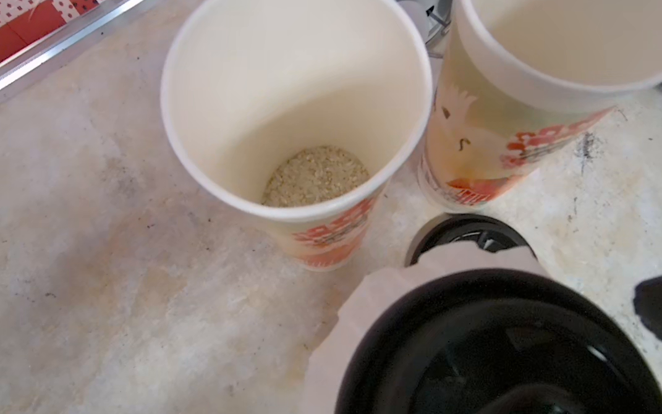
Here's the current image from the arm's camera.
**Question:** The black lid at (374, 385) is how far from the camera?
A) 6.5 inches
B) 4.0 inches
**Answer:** B) 4.0 inches

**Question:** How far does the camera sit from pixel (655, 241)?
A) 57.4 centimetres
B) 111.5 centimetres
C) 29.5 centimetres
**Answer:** C) 29.5 centimetres

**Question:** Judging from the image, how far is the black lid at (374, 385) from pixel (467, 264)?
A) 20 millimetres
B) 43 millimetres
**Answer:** B) 43 millimetres

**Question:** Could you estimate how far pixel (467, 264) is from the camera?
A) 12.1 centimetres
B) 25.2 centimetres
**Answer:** A) 12.1 centimetres

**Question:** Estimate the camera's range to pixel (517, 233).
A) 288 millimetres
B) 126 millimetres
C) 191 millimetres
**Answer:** A) 288 millimetres

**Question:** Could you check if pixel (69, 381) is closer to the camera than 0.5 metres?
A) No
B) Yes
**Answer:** B) Yes

